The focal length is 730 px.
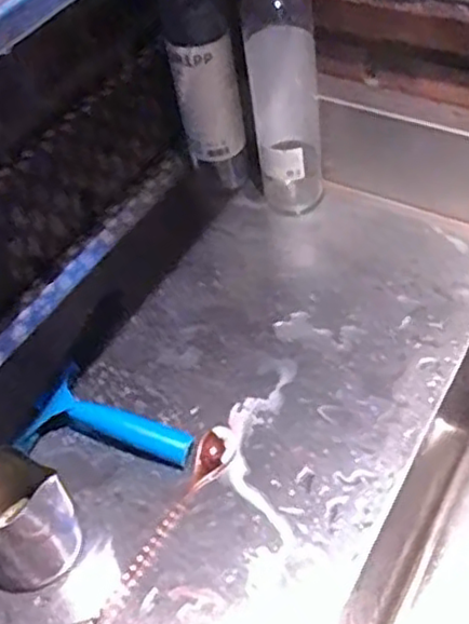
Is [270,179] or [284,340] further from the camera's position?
[270,179]

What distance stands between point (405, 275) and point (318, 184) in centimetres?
15.5

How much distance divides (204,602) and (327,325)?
0.270 m

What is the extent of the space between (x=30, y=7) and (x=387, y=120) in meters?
0.468

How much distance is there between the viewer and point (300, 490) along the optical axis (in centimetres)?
58.3

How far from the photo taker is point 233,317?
2.344ft

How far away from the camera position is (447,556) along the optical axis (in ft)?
2.945

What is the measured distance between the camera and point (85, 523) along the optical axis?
23.49 inches

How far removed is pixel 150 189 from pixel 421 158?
11.97 inches

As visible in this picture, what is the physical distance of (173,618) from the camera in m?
0.538

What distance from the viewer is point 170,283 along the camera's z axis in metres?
0.754

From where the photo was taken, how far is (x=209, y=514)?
1.909 ft

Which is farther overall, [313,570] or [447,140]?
[447,140]

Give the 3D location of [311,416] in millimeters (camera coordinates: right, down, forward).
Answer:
(66, 88, 626)

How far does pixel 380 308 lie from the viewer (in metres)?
0.690

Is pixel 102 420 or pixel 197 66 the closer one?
pixel 102 420

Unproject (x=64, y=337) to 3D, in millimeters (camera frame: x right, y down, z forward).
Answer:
(-164, 24, 712)

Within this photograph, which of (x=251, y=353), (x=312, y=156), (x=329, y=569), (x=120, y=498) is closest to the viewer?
(x=329, y=569)

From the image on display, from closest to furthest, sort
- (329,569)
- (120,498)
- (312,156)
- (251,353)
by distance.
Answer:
1. (329,569)
2. (120,498)
3. (251,353)
4. (312,156)

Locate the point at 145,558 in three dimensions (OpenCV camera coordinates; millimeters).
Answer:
(-67, 184, 567)

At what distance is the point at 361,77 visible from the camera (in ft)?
2.439

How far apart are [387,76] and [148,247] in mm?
307

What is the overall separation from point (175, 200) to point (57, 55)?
0.205 metres
